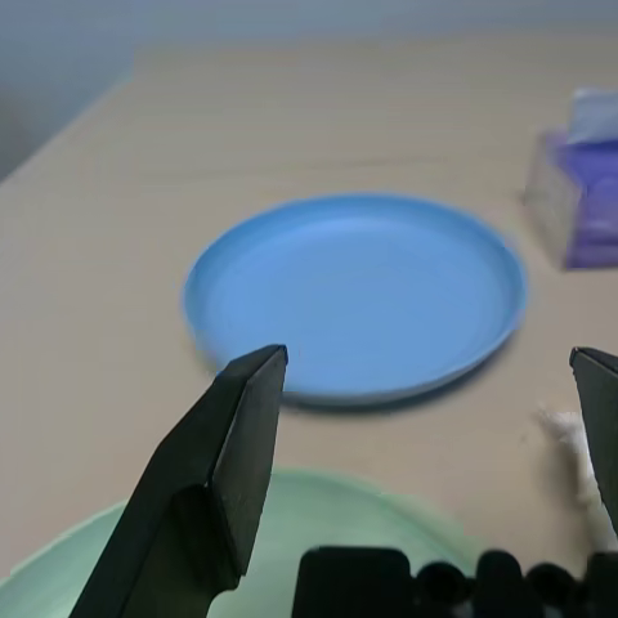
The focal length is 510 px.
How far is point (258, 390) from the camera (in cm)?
10.0
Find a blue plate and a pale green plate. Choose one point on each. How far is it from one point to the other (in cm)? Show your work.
Blue plate: at (388, 292), depth ≈ 30.5 cm
Pale green plate: at (313, 509), depth ≈ 20.0 cm
Gap across the image ≈ 9.4 cm
Depth gap = 30.5 - 20.0 = 10.5 cm
Straight-line distance = √(gap across the image² + depth gap²) = √(9.4² + 10.5²) = 14.1 cm
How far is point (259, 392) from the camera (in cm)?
10.1
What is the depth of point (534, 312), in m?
0.30
